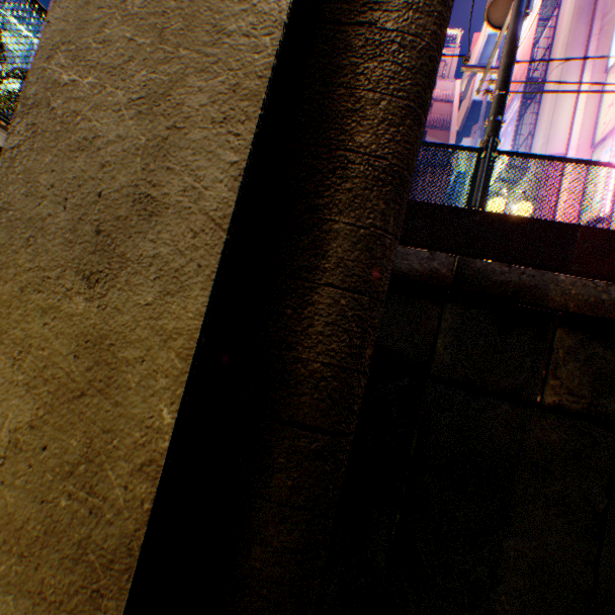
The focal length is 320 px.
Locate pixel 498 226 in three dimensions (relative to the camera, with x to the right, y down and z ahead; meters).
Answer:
(2.40, -1.03, 4.06)

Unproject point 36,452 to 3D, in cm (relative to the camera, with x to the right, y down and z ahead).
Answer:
(-133, 71, 160)

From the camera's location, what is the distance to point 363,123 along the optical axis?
1.91 m

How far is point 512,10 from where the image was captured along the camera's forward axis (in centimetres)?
505

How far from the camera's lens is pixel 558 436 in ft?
11.5

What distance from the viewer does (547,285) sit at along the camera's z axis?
3520 millimetres

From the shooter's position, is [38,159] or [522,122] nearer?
[38,159]

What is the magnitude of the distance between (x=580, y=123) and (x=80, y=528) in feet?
65.3

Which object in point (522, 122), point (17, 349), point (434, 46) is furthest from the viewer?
point (522, 122)

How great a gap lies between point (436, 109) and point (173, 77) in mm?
20544

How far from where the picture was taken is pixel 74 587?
4.84ft

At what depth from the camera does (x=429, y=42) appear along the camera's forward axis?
78.0 inches

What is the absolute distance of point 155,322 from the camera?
1.57 meters

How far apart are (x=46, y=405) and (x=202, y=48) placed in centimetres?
200

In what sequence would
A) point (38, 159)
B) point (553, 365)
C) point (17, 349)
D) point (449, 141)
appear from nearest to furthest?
point (17, 349) < point (38, 159) < point (553, 365) < point (449, 141)

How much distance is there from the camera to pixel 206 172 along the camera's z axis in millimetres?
1619

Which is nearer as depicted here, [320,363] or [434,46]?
[320,363]

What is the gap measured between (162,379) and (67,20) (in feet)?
7.19

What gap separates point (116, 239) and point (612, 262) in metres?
5.01

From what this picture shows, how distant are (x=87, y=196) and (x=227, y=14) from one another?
1.21 meters

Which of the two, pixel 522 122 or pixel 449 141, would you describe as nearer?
pixel 449 141

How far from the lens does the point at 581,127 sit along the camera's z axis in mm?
13837

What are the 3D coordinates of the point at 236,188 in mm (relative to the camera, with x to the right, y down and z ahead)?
(-344, -575, 1575)
